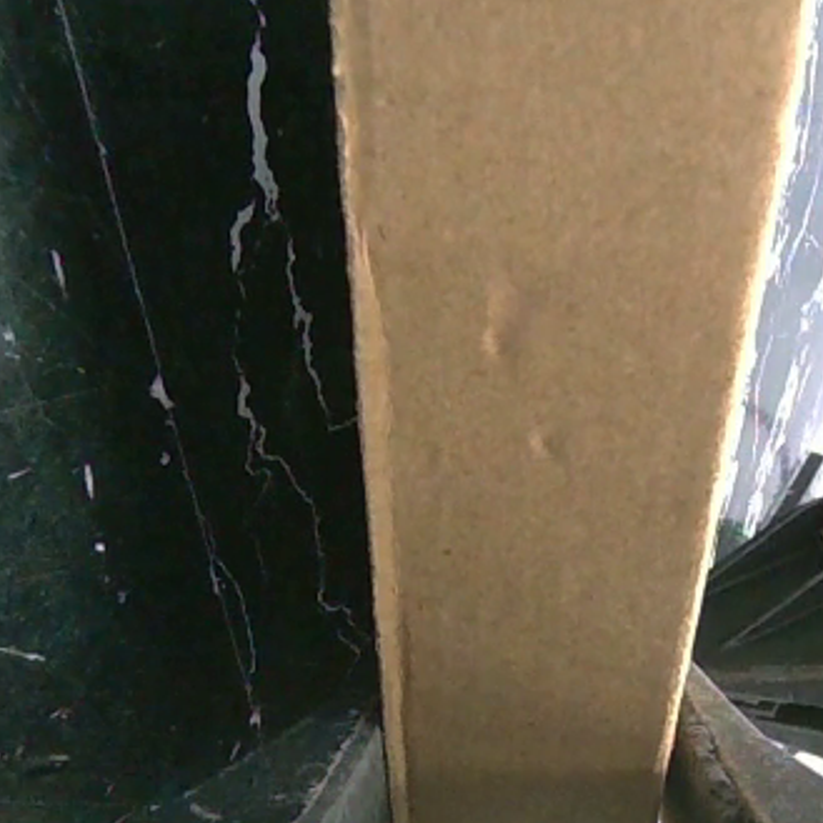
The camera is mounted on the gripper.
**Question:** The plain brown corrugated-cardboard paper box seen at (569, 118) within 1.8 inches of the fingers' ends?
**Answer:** nope

